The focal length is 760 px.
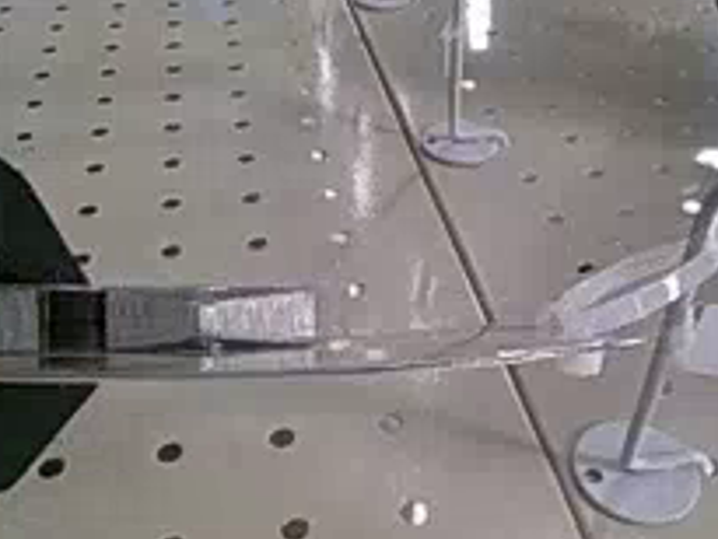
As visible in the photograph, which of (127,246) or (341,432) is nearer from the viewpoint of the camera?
(341,432)

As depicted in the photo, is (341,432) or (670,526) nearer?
(670,526)

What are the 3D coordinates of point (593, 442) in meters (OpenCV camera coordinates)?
(0.063, 0.047, 0.197)

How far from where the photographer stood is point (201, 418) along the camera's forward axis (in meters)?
0.205

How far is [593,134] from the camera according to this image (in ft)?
1.096

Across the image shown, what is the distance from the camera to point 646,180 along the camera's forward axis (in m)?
0.305

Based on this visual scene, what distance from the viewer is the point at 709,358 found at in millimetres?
152

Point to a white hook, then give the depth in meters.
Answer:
(649, 386), 0.165 meters

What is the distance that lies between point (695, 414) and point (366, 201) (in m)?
0.141

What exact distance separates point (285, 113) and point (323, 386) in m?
0.166

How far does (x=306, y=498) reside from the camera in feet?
0.607

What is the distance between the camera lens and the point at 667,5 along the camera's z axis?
0.465 m

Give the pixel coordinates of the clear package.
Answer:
(246, 323)

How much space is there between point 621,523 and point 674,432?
37 millimetres

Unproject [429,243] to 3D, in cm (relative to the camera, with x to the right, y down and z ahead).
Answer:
(2.5, -0.9, 26.9)

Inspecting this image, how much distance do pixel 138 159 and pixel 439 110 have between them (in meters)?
0.133

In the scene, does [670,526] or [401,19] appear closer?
[670,526]

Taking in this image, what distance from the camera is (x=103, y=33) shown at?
1.341ft

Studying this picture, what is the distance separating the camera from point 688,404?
210 millimetres
